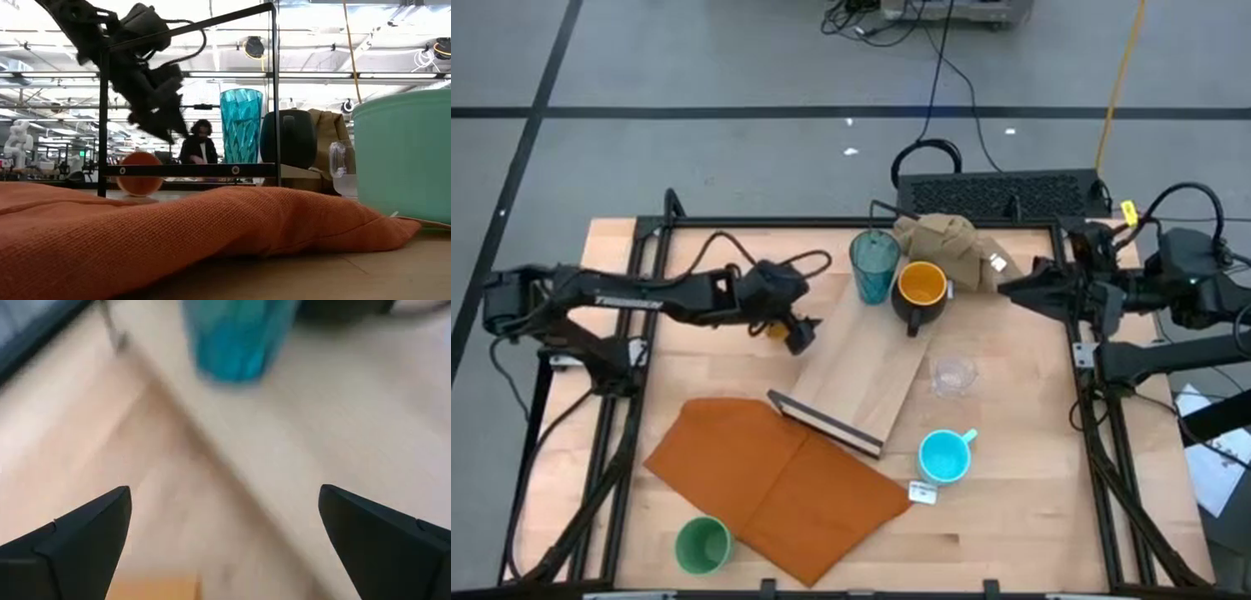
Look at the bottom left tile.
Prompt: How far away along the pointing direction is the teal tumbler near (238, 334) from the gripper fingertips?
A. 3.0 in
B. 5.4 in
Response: A

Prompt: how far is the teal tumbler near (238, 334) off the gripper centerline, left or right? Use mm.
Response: right 11 mm

